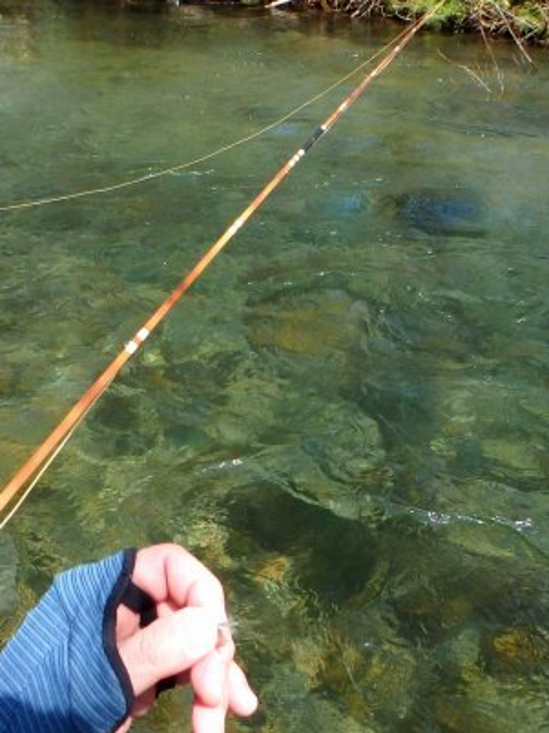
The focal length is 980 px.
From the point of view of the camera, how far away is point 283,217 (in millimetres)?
4383

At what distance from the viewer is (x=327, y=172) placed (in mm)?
4984

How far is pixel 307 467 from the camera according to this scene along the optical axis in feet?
8.78

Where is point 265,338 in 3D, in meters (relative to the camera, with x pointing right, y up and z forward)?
(-0.03, 0.10, 3.35)

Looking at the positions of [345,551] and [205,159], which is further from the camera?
[205,159]

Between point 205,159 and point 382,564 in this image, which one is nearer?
point 382,564

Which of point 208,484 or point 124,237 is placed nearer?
point 208,484

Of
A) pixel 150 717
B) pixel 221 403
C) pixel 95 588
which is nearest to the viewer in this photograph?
pixel 95 588

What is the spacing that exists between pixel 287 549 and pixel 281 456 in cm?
40

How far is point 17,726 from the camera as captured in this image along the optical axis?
3.99 ft

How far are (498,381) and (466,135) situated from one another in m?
3.01

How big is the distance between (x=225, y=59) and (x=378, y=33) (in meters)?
1.86

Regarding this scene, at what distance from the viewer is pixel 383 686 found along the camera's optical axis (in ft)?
6.50

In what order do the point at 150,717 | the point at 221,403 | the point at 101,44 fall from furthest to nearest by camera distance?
the point at 101,44
the point at 221,403
the point at 150,717

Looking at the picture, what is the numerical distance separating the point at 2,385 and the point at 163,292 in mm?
820

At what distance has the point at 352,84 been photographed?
6747 mm

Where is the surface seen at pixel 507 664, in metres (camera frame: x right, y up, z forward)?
(0.49, -0.62, 2.03)

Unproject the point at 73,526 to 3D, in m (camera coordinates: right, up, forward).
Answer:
(-0.49, -0.39, 2.44)

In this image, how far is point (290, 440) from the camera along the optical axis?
9.16ft

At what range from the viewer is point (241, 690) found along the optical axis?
1.26 metres

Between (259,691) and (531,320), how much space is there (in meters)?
1.96

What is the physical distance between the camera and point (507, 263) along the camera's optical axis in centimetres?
394

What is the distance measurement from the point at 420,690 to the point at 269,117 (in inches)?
179
